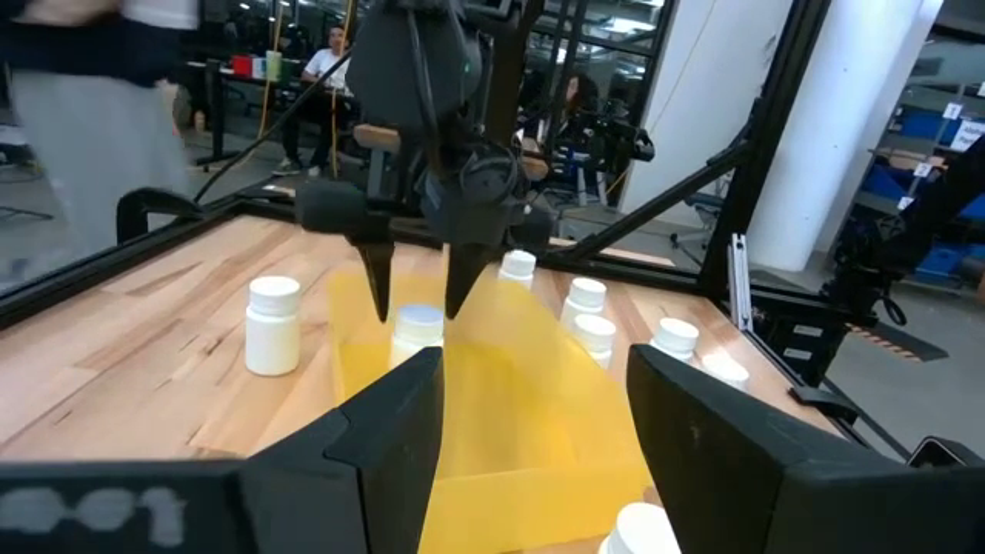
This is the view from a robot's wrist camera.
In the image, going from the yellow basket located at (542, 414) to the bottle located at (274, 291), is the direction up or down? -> Up.
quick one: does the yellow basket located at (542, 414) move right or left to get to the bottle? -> Left.
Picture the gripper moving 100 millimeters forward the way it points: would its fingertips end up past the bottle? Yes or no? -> No.
